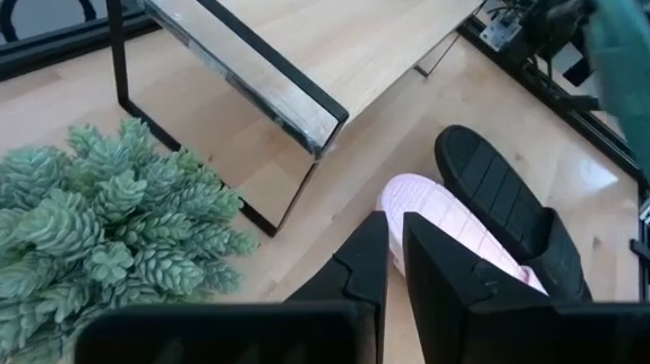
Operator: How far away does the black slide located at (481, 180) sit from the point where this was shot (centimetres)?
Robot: Roughly 41.9 centimetres.
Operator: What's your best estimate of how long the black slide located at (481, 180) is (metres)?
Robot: I'd say 0.270 metres.
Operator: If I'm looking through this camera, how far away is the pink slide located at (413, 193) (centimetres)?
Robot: Around 38.7 centimetres.
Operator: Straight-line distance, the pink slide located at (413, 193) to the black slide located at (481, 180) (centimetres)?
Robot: 8.9 centimetres or so.
